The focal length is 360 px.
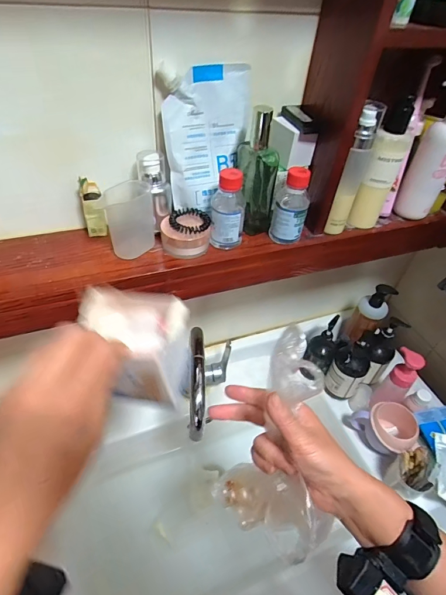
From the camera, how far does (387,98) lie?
0.50 metres

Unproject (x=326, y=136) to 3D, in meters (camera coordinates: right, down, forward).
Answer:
(0.133, -0.205, 0.457)

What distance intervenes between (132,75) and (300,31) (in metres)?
0.21

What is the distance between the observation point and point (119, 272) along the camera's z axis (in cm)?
43.9

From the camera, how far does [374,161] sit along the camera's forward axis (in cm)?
47.4

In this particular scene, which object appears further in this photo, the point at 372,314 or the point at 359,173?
the point at 372,314

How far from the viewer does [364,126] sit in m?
0.43

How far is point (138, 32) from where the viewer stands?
1.257ft

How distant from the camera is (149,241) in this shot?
1.549 feet

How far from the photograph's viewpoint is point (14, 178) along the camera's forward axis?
0.45 meters

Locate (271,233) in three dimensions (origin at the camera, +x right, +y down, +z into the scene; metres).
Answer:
(0.068, -0.091, 0.507)

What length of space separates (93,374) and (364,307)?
0.69 meters

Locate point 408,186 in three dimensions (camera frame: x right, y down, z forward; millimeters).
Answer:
(283, -170, 547)

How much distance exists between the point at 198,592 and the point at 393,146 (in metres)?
0.89

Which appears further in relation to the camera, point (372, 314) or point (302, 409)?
point (372, 314)

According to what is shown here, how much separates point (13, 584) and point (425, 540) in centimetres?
32.6

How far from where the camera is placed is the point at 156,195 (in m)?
0.47

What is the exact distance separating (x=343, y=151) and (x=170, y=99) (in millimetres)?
219

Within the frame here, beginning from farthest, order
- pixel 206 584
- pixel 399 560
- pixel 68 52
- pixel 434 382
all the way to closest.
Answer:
pixel 434 382 > pixel 206 584 > pixel 68 52 > pixel 399 560

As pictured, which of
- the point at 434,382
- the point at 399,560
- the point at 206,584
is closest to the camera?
the point at 399,560

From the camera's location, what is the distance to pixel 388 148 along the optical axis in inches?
18.21

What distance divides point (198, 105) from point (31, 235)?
0.28 m

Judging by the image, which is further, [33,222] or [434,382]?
[434,382]
